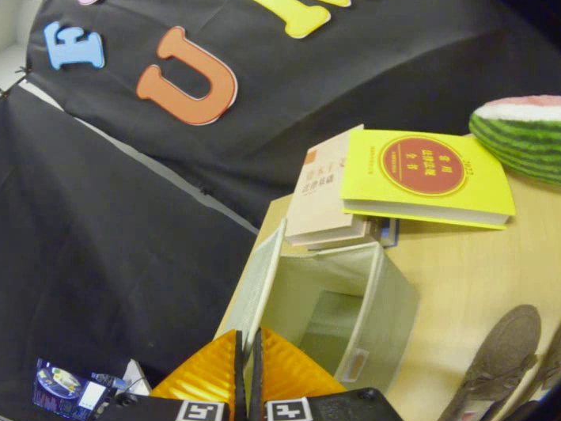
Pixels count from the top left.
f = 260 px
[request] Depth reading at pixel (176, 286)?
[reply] 94.8 centimetres
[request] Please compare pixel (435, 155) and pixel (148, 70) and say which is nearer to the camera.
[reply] Pixel (435, 155)
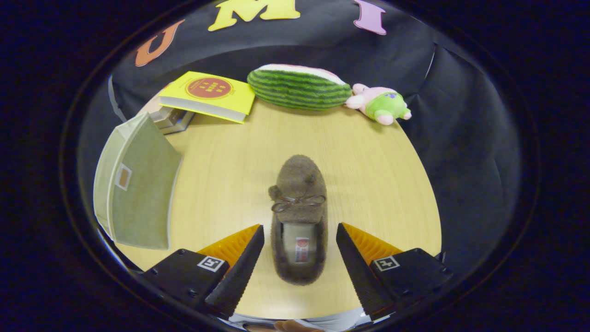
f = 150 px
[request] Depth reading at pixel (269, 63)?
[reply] 44.3 centimetres
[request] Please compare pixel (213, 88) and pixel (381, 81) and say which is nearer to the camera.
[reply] Pixel (213, 88)
